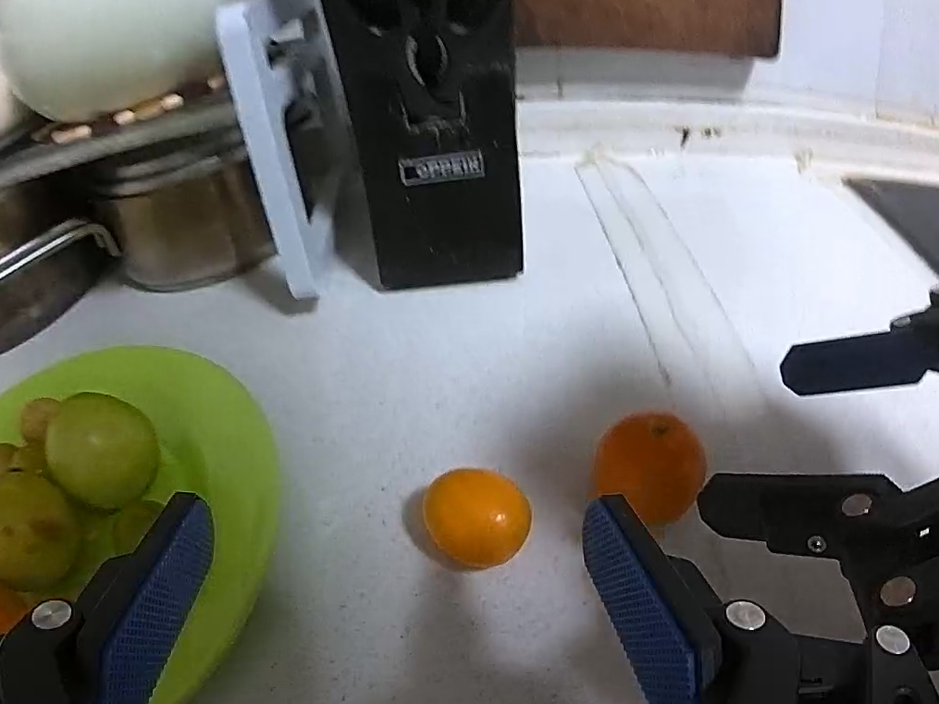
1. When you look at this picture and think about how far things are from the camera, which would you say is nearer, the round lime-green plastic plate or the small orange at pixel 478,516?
The small orange
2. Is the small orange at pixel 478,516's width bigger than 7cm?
No
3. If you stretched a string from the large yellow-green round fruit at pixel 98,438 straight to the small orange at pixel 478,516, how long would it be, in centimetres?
About 14.7cm
